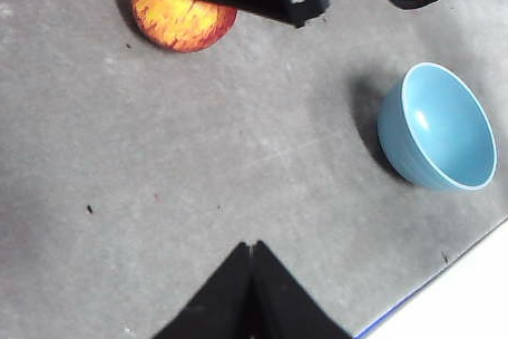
Give your best guess for how wide the blue bowl located at (438, 127) is. Give it in m. A rough figure will do. Tell me briefly. -> It measures about 0.12 m.
Tell me how far into the scene the blue bowl located at (438, 127) sits, measured from the camera. Give it in m. A rough figure will do. Tell me briefly. -> Its depth is about 0.51 m.
